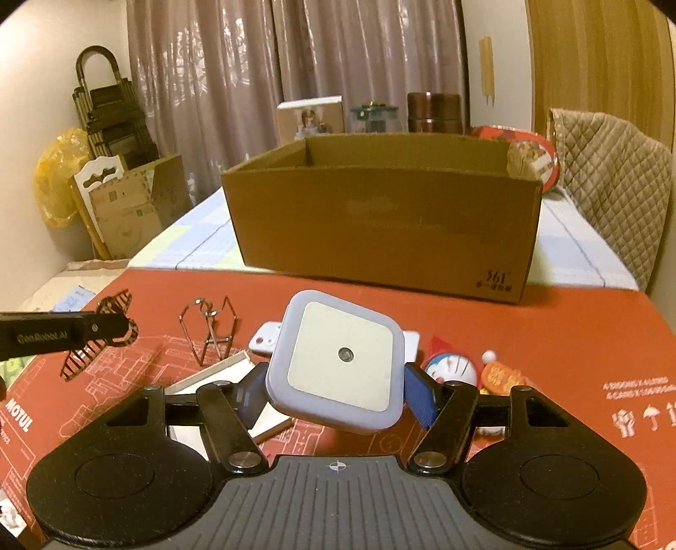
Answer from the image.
**The red table at (528,339) is it farther from camera than the square night light at (338,360)?**
Yep.

**depth of the open cardboard box at (380,229)
No need to be exact.**
Looks like 294 mm.

**Depth-wise, which is further back, pixel (316,52) or the blue cat toy at (452,370)?**
Pixel (316,52) lies farther out.

**Next: pixel (547,404) or pixel (248,367), which is closer to the camera?**
Pixel (547,404) sits closer.

**Depth estimate for pixel (228,265), please. No need to be exact.**
412 mm from the camera.

**What is the depth value of pixel (106,353)? No need to be exact.**
283 mm or so.

**How far does pixel (378,365) lie from the point of view of this shot? No need to be exact.**
About 126 mm from the camera.

**Need depth of pixel (418,266) from the camera. No need to be exact.**
305 mm, roughly.

